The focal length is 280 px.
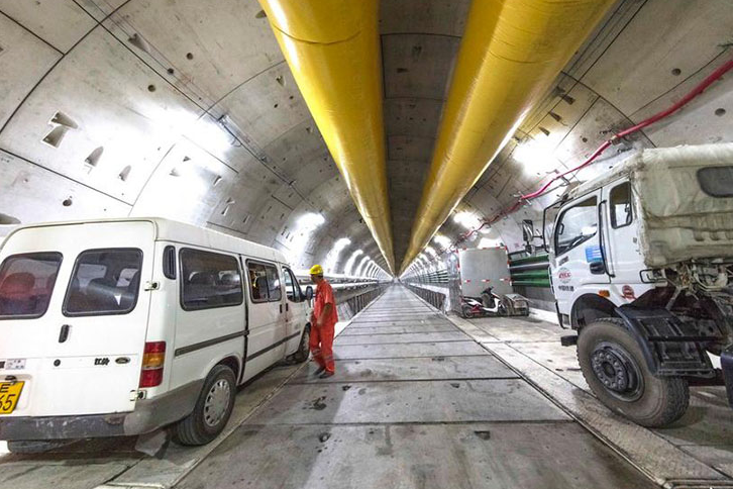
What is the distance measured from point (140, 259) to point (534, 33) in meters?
3.52

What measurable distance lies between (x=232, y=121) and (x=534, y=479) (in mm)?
5749

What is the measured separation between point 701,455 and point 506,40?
11.6 feet

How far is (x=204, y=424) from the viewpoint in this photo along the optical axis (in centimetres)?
263

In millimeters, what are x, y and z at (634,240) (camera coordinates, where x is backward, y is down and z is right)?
(-2445, -41, 2439)

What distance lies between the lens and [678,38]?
2962 mm

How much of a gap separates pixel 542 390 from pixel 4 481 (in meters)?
4.82

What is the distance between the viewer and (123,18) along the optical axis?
3.13 meters

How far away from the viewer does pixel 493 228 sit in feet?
32.7

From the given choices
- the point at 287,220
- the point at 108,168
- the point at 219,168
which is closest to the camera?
the point at 108,168

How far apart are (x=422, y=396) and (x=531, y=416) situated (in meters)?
1.13

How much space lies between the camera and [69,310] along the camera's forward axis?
2.25 m

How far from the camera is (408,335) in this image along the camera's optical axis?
22.6 ft

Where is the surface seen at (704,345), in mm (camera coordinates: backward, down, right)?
(-2290, 842, 2865)

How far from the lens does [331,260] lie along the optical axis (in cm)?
1537

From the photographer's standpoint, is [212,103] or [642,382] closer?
[642,382]

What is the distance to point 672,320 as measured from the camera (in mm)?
2362

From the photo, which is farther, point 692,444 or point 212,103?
point 212,103

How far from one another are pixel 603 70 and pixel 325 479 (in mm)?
5610

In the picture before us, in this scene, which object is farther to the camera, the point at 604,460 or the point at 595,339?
the point at 595,339

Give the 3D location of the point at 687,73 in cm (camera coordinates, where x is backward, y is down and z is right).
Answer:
(-316, -209, 391)

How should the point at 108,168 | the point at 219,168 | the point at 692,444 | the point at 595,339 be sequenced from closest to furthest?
the point at 692,444 → the point at 595,339 → the point at 108,168 → the point at 219,168

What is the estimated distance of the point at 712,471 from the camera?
1868mm
